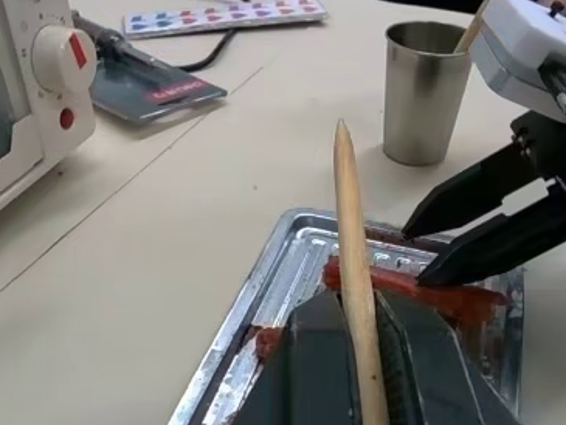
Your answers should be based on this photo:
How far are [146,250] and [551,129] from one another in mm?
244

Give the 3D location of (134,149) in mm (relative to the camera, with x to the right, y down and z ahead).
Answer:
(-114, -47, 483)

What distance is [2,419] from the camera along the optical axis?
0.952ft

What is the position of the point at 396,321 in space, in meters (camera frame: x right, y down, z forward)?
(0.015, 0.015, 0.080)

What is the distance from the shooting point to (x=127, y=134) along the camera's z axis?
0.502m

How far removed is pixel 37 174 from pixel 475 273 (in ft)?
0.872

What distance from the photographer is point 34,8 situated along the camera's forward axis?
36.0 centimetres

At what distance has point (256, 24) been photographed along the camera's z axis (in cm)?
67.8

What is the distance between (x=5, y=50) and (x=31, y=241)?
119 millimetres

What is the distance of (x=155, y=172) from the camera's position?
45.7cm

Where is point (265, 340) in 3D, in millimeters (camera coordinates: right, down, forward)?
(-9, 65, 306)

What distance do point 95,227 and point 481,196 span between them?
0.245m

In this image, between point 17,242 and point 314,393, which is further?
point 17,242

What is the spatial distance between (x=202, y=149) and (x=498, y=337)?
270mm

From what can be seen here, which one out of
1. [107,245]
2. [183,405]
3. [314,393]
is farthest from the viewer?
[107,245]

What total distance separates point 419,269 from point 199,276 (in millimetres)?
129

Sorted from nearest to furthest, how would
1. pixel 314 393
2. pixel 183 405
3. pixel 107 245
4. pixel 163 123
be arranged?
pixel 314 393
pixel 183 405
pixel 107 245
pixel 163 123

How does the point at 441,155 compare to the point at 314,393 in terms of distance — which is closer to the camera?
the point at 314,393

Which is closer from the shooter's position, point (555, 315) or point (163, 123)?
point (555, 315)

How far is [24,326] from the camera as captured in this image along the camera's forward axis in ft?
1.114

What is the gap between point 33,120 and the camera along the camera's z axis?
14.63 inches

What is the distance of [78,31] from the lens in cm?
37.4

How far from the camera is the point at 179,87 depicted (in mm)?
536
